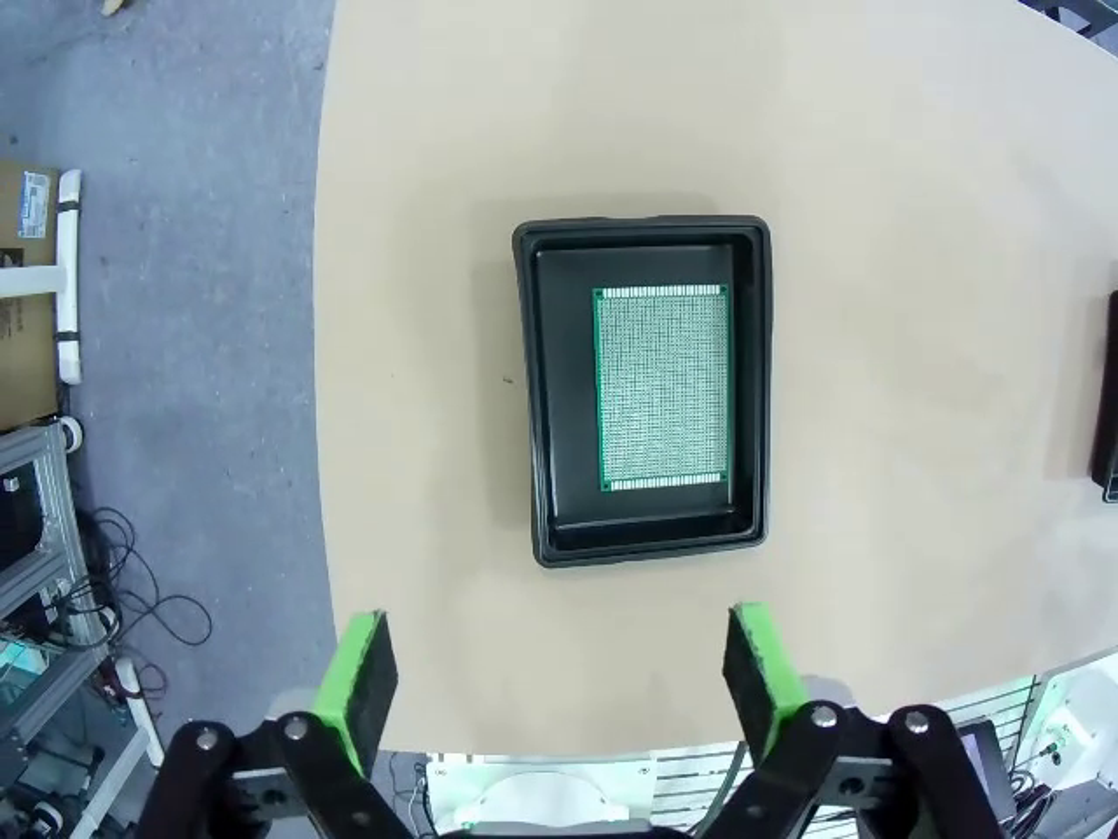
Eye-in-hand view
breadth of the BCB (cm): 7.9
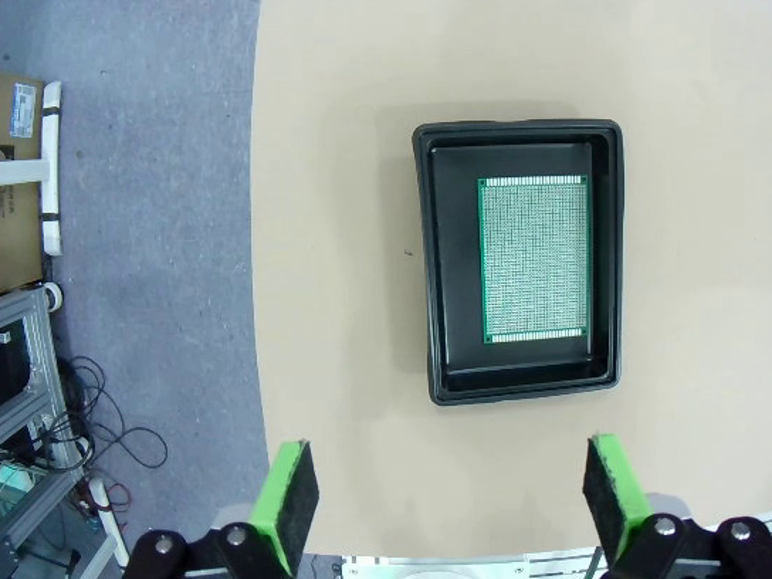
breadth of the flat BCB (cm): 7.8
